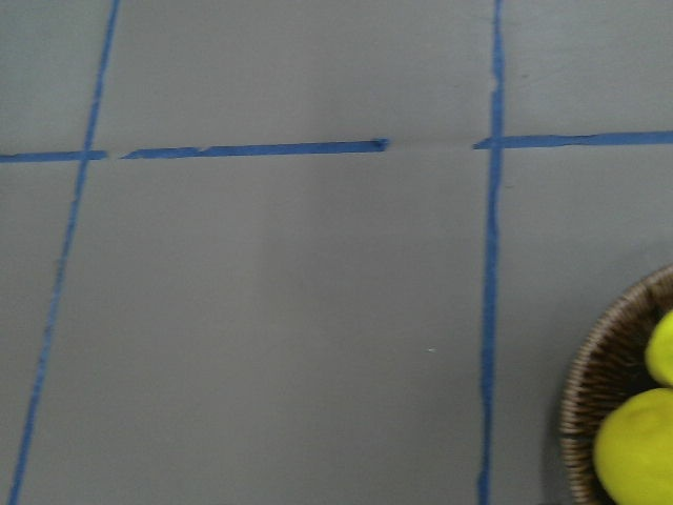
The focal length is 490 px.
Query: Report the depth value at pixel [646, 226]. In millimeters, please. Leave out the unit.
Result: 356
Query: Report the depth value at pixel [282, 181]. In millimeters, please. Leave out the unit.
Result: 434
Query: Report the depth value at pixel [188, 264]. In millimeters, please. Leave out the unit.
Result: 440
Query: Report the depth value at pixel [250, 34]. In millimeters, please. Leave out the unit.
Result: 476
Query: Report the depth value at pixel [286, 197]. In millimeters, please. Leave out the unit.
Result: 430
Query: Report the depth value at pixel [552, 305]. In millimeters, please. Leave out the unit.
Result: 360
